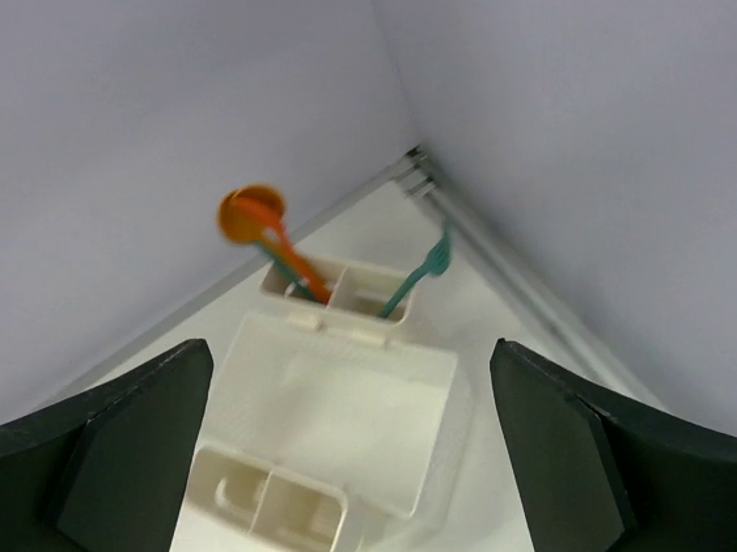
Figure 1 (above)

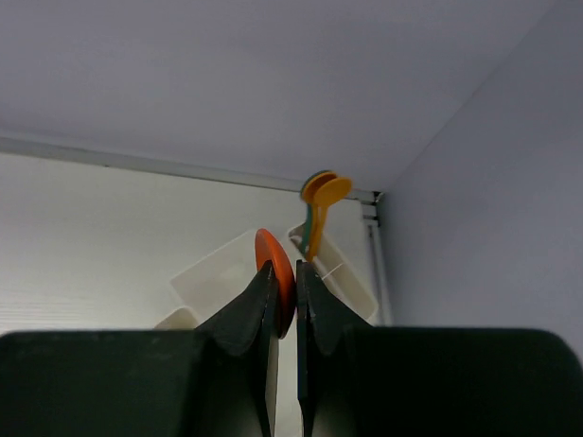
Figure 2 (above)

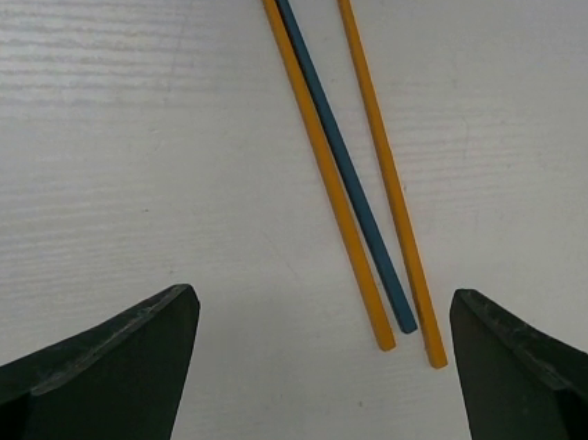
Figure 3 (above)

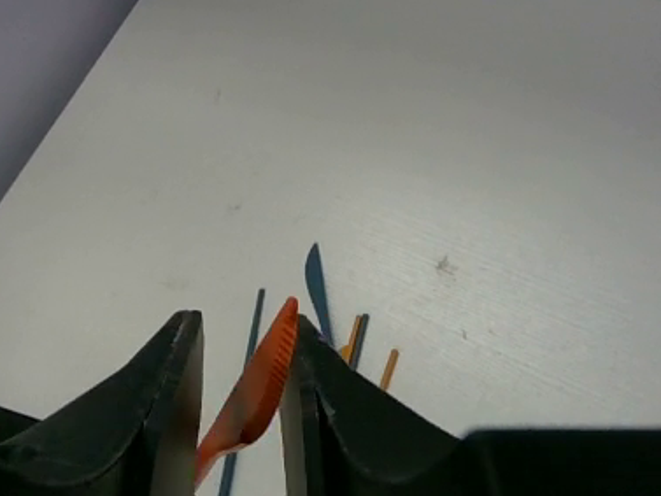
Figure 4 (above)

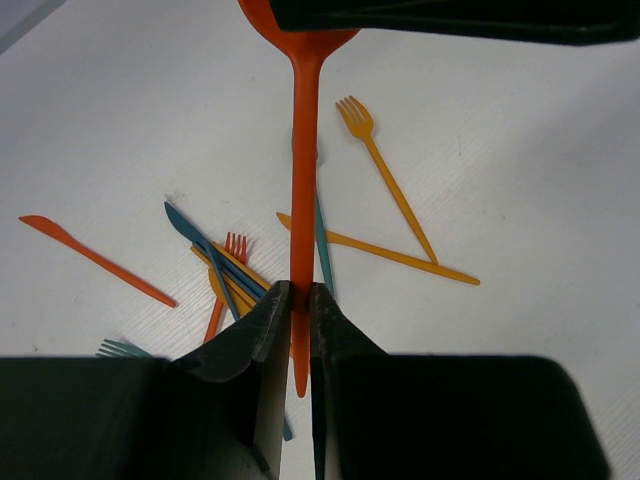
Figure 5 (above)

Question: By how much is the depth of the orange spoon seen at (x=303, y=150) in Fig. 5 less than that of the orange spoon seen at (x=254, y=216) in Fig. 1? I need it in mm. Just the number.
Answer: 272

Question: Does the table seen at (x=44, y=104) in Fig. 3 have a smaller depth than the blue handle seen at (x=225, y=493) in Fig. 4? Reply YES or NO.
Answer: YES

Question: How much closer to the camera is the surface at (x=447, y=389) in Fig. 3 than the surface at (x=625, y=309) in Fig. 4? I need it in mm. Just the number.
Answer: 218

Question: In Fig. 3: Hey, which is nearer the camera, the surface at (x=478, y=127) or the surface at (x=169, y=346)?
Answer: surface at (x=169, y=346)

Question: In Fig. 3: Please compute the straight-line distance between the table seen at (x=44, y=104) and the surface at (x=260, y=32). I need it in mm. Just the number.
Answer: 86

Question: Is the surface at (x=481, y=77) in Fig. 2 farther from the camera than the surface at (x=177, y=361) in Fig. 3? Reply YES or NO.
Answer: YES

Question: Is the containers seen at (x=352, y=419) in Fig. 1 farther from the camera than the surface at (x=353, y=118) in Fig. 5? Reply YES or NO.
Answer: YES

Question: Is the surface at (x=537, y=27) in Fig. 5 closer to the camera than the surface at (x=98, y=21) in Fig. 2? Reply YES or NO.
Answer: YES

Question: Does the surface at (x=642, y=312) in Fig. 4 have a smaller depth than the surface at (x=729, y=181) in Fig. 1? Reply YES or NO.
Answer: NO

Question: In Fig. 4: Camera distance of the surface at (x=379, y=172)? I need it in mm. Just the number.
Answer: 570

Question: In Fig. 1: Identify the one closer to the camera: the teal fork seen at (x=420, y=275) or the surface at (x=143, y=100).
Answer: teal fork seen at (x=420, y=275)

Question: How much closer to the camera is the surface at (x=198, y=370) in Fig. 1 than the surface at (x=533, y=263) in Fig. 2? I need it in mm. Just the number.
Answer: 239

